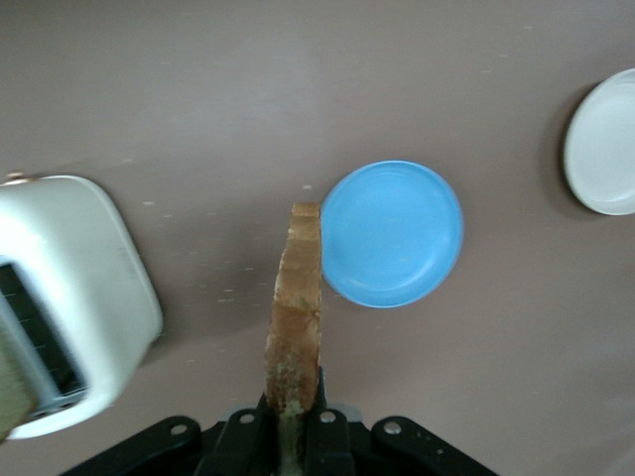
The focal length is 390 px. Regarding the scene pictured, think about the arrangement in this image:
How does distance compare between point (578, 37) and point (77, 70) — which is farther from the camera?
point (578, 37)

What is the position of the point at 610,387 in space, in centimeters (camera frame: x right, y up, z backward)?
(50.1, -25.1, -66.0)

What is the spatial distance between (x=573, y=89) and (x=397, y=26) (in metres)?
0.26

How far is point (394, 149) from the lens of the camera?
50.2 cm

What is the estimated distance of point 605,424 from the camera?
0.68 meters

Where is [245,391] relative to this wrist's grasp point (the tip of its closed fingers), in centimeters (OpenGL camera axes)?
(-9.8, -15.2, -38.7)

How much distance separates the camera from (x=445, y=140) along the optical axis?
0.51m

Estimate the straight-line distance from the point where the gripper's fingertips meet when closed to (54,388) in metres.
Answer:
0.30

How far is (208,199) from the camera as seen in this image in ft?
1.57

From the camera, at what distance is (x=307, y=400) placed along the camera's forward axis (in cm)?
11.8

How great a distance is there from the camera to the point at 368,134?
0.49 m

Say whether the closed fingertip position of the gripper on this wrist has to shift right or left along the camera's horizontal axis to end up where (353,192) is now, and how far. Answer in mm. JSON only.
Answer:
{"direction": "right", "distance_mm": 53}

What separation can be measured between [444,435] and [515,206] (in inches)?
15.19

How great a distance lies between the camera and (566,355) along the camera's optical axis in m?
0.63

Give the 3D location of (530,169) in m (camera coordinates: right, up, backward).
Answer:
(0.295, 0.103, -0.539)

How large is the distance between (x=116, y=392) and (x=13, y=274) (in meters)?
0.14

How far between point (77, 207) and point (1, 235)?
0.09 metres

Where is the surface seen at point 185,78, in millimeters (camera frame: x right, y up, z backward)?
(-157, 189, -442)

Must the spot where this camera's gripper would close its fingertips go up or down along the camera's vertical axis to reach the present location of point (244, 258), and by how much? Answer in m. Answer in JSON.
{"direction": "up", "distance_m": 0.041}

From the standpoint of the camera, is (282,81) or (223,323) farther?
(223,323)

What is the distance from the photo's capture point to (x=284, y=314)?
135 millimetres

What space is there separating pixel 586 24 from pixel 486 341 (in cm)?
46.1

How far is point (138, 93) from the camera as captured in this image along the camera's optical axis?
0.44 metres

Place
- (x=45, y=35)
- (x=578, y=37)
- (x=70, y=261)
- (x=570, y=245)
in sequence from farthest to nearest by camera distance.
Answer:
(x=570, y=245), (x=578, y=37), (x=45, y=35), (x=70, y=261)

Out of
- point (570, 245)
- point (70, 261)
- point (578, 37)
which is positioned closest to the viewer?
point (70, 261)

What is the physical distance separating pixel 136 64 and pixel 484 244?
0.51m
